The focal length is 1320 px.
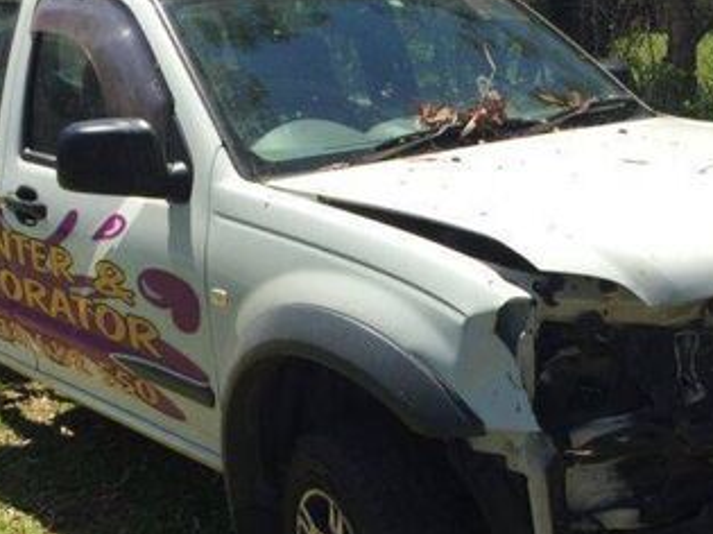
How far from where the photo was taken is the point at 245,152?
3707 millimetres

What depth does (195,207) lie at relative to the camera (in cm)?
372

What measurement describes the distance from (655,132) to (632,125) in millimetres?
154

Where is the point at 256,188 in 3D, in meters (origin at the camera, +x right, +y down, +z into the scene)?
(-0.27, -0.21, 3.57)

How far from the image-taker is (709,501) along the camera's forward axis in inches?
119

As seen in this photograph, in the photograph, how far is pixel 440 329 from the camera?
289 cm

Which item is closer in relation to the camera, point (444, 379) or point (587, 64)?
point (444, 379)

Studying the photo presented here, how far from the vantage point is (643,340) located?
2935mm

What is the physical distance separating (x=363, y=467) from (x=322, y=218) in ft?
2.08

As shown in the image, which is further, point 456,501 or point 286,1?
point 286,1

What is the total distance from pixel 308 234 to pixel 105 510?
2.06 m

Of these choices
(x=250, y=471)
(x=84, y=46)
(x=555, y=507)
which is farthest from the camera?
(x=84, y=46)

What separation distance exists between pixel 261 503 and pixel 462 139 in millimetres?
1210

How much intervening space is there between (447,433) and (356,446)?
1.43ft

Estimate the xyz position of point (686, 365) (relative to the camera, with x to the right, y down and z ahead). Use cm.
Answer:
(75, 22, 295)

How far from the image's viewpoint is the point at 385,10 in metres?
4.37

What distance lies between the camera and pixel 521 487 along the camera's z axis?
2822 mm

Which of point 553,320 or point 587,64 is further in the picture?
point 587,64

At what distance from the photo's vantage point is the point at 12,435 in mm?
5850

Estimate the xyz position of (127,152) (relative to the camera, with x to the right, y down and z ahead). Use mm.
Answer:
(-610, -303, 3566)

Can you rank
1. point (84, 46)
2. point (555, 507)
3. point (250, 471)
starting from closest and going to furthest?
point (555, 507) → point (250, 471) → point (84, 46)

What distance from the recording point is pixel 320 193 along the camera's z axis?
3430 mm

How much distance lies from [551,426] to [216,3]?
6.27 ft
